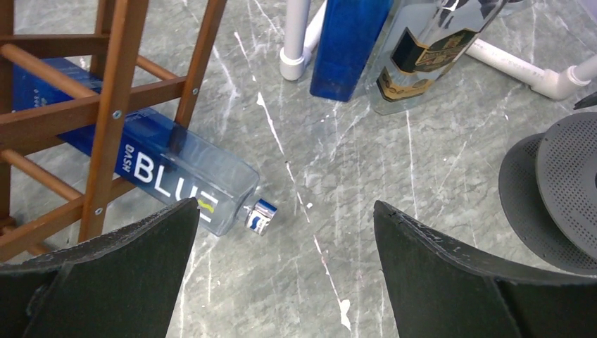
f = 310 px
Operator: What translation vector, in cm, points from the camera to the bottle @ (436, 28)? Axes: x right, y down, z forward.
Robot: [12.7, -13.1, 27.6]
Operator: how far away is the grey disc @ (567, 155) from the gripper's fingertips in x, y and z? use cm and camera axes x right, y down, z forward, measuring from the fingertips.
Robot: [33.1, -3.6, 21.3]
